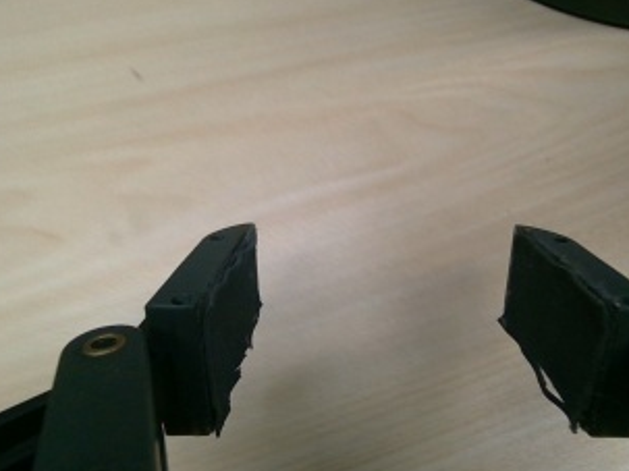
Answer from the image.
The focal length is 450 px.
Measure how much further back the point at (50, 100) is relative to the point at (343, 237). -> Around 2.3 centimetres
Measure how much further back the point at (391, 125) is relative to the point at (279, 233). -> Around 2.1 centimetres
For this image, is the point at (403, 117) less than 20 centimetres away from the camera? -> Yep
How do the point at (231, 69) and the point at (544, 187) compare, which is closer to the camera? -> The point at (544, 187)
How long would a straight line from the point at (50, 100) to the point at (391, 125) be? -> Around 11.2 centimetres
